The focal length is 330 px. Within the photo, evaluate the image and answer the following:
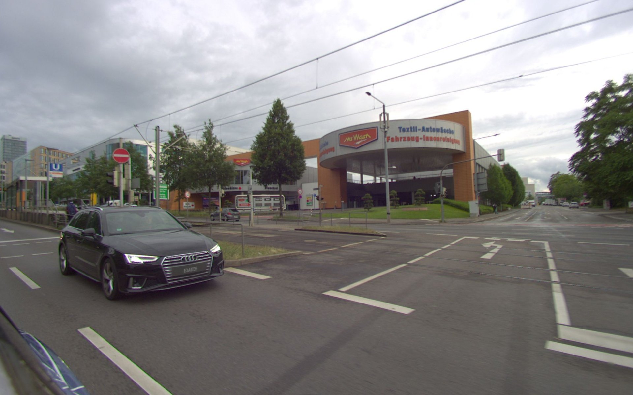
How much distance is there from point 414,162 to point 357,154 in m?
18.3

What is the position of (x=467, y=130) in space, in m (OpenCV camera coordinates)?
(29.52, -12.21, 62.46)

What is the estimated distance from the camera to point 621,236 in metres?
15.2

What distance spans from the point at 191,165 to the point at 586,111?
2009 inches

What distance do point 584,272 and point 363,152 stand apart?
5176 cm

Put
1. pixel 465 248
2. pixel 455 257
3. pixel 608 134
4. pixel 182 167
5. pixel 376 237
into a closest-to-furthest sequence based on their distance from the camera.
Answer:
pixel 455 257
pixel 465 248
pixel 376 237
pixel 608 134
pixel 182 167

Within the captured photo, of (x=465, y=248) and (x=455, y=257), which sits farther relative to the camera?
(x=465, y=248)

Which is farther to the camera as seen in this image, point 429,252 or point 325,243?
point 325,243

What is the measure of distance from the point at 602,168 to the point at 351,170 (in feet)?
163

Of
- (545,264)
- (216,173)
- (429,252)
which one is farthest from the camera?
(216,173)

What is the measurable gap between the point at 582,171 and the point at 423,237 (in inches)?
1279

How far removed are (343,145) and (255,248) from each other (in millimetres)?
50364

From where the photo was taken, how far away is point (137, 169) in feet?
230

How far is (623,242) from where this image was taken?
1266 cm

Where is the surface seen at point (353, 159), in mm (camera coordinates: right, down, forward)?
(8345, -7072, 64749)

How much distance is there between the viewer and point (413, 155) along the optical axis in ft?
206

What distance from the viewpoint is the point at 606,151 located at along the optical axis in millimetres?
34841

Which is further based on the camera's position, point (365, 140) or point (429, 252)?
point (365, 140)

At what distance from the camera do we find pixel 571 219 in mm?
30597

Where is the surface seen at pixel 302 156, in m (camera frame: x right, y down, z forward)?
(-1.07, -4.60, 39.03)

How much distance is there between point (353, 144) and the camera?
195ft

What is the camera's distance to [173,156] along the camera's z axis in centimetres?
5420

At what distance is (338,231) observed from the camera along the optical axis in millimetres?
18110
